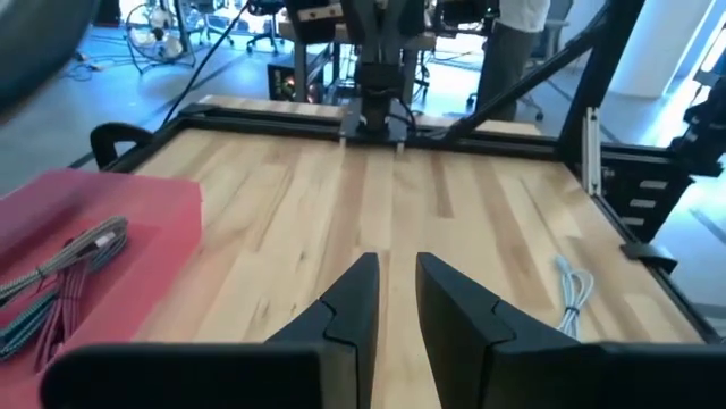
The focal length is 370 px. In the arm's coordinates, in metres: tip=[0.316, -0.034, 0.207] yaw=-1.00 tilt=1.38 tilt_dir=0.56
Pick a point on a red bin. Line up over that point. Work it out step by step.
Red bin: pixel (91, 250)
Spot straight below the gripper: below the image
Error right in the image ~ -0.282 m
Error up in the image ~ 0.205 m
Image right, in the arm's axes = (cos(yaw), sin(yaw)) = (cos(-1.00), sin(-1.00)) = (0.540, -0.841)
Image up, in the arm's axes = (-sin(yaw), cos(yaw)) = (0.841, 0.540)
Move = error right * image right + error up * image up = -0.282 * (0.540, -0.841) + 0.205 * (0.841, 0.540) = (0.020, 0.348) m
New position = tip + move = (0.316, -0.034) + (0.020, 0.348) = (0.336, 0.314) m
Distance to move = sqrt(0.020**2 + 0.348**2) = 0.349 m
Lined up before the move (within 0.02 m)? 0.349 >= 0.02, so no
